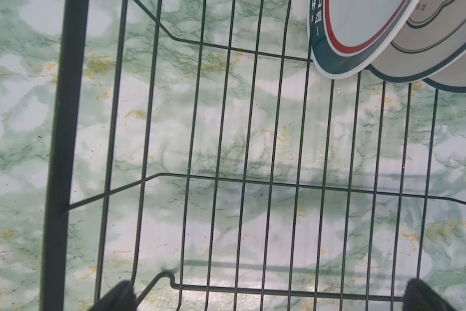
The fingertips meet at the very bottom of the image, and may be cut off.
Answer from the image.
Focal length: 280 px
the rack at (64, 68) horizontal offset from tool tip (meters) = left by 0.10
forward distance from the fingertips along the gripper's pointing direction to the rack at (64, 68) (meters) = 0.07
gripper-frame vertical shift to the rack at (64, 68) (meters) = up by 0.06
